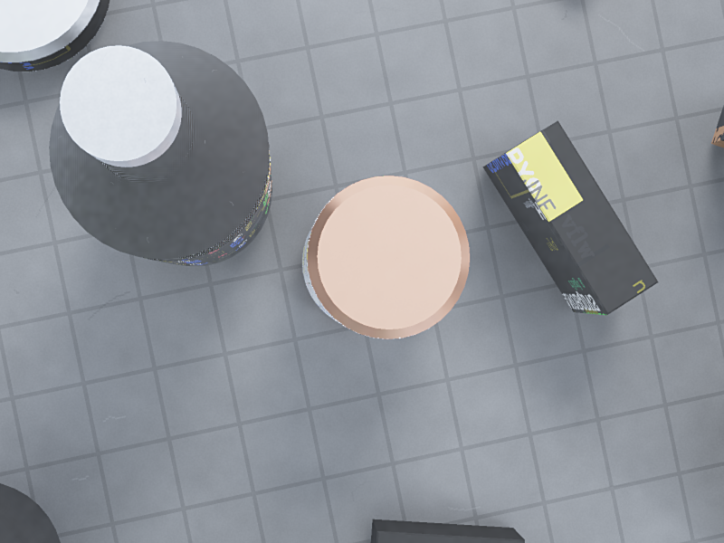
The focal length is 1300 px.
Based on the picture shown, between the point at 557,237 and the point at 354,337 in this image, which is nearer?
the point at 557,237

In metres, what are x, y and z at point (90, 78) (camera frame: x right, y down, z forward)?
(-0.070, -0.050, 0.335)

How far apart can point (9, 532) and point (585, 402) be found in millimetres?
282

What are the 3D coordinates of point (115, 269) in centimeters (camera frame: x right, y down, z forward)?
(-12.1, -0.1, 63.3)

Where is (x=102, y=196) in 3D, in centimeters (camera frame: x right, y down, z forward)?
(-8.4, -2.4, 41.7)

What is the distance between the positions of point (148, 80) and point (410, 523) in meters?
0.353

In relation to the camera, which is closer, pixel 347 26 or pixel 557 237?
pixel 557 237

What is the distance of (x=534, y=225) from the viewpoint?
0.612 m

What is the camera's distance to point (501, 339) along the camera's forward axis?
0.645 meters

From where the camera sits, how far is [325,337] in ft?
2.098

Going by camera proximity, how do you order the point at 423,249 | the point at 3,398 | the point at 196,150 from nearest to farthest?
the point at 196,150
the point at 423,249
the point at 3,398

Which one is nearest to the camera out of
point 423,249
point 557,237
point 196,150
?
point 196,150

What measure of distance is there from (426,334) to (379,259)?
13.1 cm

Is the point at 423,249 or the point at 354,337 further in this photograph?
the point at 354,337

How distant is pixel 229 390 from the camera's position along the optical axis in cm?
63.6

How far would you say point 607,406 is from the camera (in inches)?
25.51

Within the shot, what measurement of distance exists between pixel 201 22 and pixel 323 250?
6.97 inches

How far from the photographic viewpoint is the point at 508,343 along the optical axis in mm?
645

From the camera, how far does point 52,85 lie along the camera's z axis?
24.89 inches

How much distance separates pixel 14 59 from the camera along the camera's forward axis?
599 millimetres

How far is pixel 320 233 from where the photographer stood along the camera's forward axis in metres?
0.518

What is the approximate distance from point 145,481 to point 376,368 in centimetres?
12.5

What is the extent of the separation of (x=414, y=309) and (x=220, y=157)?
0.434 feet
